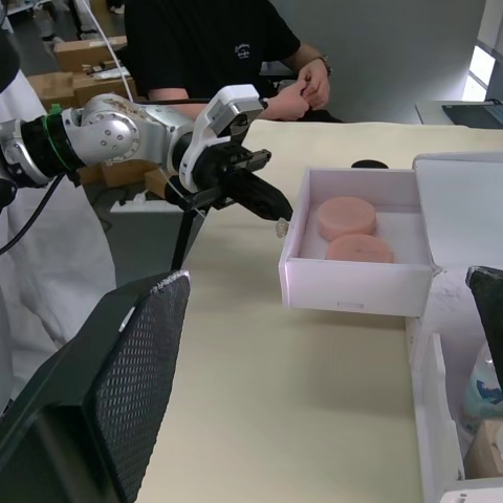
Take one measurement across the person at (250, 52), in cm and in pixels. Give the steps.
Actual size ~ 54.1 cm
Edge pixels: (127, 44), (326, 57)
Apparent size = sqrt((326 - 127)**2 + (57 - 44)**2) = 199 px
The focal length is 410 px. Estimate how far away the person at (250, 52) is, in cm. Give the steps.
Distance = focal length * actual size / apparent size = 410 * 54.1 / 199 = 111.5 cm
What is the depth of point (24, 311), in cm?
81.0
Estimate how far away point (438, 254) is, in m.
0.276
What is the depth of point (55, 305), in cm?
93.4
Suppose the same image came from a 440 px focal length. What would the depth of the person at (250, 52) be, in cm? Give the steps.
Distance = focal length * actual size / apparent size = 440 * 54.1 / 199 = 119.6 cm
